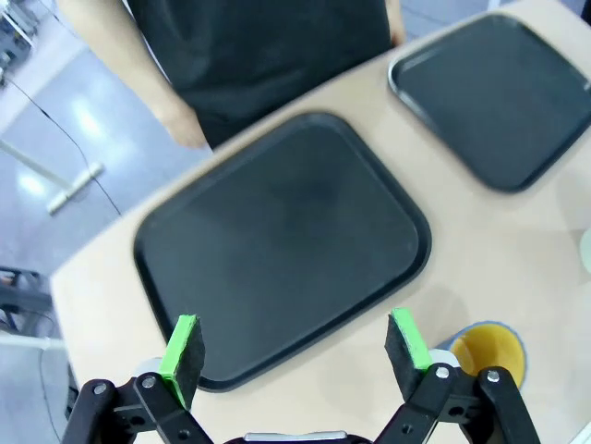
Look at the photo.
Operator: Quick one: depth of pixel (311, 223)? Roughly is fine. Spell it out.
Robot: forty centimetres
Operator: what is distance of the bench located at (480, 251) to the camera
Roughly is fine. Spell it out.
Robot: thirty-five centimetres
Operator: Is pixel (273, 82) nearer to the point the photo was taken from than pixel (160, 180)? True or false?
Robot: true
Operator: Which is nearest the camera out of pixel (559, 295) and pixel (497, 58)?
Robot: pixel (559, 295)
